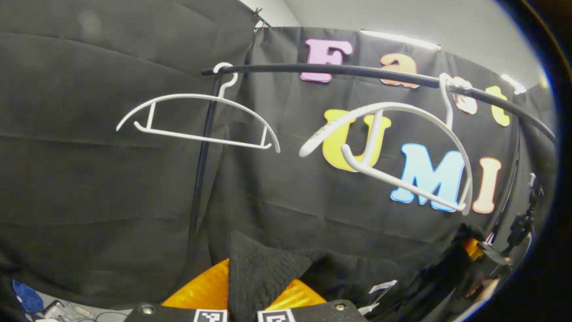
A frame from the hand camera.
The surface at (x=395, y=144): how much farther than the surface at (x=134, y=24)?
36.6 centimetres.
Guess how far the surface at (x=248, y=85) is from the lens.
108.6 centimetres.
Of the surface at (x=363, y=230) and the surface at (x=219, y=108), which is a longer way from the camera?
The surface at (x=219, y=108).
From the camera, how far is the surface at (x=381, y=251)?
83.4 centimetres.
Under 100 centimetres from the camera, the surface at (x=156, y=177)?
Yes.
